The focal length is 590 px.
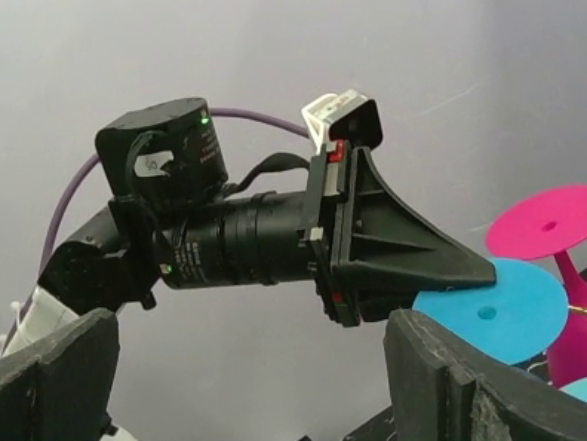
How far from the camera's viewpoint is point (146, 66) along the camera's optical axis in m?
0.711

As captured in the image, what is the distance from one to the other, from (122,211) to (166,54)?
40.1cm

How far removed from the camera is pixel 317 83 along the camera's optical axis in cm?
76.0

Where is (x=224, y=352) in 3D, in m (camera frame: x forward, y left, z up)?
(0.799, 0.096, -0.183)

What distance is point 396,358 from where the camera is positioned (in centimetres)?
13.6

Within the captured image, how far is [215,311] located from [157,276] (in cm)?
40.6

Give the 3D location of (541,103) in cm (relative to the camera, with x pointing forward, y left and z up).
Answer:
(83.4, -35.0, 16.4)

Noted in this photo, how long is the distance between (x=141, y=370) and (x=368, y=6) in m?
0.562

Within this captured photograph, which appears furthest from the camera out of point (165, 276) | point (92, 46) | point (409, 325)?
point (92, 46)

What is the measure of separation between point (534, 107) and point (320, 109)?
54.2 cm

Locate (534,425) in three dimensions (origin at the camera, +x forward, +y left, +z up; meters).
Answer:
(0.072, -0.030, -0.026)

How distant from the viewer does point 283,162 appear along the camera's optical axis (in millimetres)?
395

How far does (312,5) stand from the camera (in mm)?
740

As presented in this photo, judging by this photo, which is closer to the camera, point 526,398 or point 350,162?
point 526,398

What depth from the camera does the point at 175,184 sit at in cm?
34.5

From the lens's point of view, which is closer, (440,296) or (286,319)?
(440,296)

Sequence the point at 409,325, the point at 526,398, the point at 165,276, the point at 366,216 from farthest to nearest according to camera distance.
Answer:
the point at 165,276, the point at 366,216, the point at 409,325, the point at 526,398

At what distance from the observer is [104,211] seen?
0.404 metres

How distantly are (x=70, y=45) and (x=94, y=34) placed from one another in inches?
1.19

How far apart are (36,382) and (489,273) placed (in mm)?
253

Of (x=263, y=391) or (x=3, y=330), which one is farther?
(x=263, y=391)

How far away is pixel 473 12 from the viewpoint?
0.787 metres

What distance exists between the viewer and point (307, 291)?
31.85 inches
